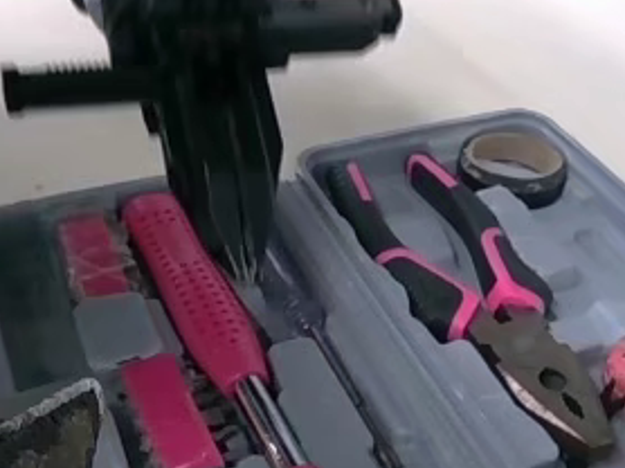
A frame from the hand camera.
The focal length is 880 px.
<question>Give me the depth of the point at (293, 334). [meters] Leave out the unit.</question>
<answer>0.285</answer>
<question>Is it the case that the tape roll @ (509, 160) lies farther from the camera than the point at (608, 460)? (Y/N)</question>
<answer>Y</answer>
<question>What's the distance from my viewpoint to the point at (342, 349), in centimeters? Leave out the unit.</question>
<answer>27.7</answer>
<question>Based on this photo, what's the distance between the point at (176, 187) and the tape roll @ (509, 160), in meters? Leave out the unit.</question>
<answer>0.154</answer>
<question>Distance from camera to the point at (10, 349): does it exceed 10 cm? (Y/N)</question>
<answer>Y</answer>
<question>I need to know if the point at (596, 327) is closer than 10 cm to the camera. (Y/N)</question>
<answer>N</answer>
